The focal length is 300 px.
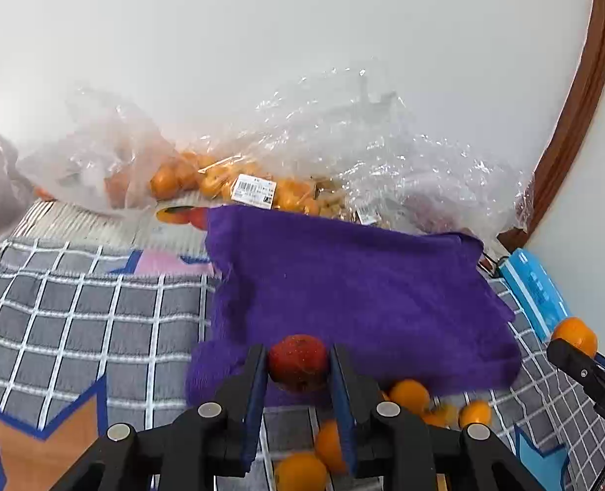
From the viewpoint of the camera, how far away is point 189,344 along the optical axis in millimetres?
216

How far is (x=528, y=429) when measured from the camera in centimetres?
22.1

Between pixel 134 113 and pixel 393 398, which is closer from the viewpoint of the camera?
pixel 393 398

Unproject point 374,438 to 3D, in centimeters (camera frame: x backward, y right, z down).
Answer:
(-6.5, 1.9, 4.9)

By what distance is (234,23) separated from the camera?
1.075 feet

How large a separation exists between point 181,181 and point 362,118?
0.275 m

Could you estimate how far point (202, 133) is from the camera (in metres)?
0.402

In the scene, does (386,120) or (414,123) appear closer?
(386,120)

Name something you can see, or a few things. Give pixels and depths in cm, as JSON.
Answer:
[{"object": "round red fruit", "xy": [298, 362], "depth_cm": 10.6}]

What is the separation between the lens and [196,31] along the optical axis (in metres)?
0.322

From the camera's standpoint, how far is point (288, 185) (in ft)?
1.303

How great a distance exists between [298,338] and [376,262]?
275 mm

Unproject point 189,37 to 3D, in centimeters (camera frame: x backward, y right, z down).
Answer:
(-32.6, -15.3, -29.6)

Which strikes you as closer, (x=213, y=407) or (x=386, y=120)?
(x=213, y=407)

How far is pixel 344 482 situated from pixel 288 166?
1.200 ft

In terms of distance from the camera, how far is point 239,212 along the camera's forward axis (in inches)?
12.85

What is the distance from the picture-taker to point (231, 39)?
34.1 centimetres

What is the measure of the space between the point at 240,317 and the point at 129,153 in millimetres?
218
